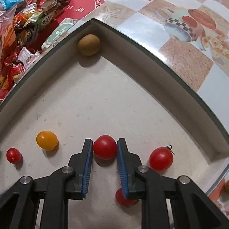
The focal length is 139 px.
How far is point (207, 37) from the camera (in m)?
0.137
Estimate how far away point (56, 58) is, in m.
0.148
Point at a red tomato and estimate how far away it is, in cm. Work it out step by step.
Location: (104, 146)
Opposite edges: (104, 134), (104, 160)
Apparent size = 160 - 134 = 26 px
Physical size ≈ 2.2 cm
Distance = focal length · physical size / apparent size = 139 · 2.2 / 26 = 11.8 cm
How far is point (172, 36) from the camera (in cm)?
14.8
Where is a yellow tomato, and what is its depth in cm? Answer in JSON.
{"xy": [47, 140], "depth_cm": 12.6}
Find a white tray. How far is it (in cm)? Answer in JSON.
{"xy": [152, 63], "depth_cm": 11.8}
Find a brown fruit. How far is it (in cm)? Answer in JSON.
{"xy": [89, 44], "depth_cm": 14.1}
